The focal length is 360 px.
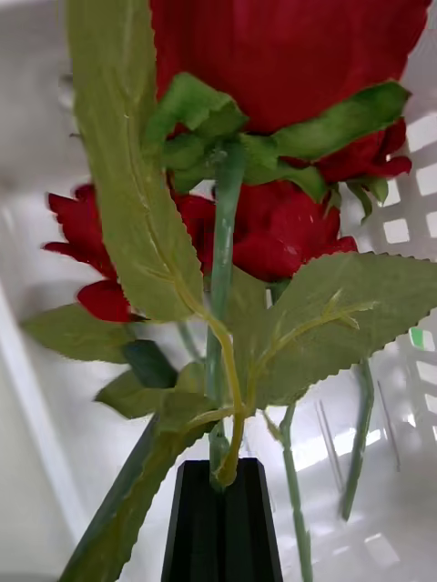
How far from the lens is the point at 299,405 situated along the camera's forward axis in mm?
259

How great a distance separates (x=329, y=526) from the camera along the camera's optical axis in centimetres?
26.2

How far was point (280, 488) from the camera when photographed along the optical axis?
26.2cm

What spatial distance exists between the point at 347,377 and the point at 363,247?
0.095 meters

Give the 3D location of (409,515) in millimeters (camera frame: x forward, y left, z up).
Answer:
(255, -141, -161)

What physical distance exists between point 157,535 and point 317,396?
0.497 feet

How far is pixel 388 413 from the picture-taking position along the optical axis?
0.266m

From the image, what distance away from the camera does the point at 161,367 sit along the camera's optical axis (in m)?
0.215

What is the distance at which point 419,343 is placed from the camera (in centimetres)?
24.8

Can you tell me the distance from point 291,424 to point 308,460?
0.104 ft

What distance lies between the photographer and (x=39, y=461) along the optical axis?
0.248 metres

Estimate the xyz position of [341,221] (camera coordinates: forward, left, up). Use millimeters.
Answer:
(247, -89, 49)

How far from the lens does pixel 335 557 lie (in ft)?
0.816

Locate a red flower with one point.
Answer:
(273,54)

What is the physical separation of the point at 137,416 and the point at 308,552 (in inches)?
6.46
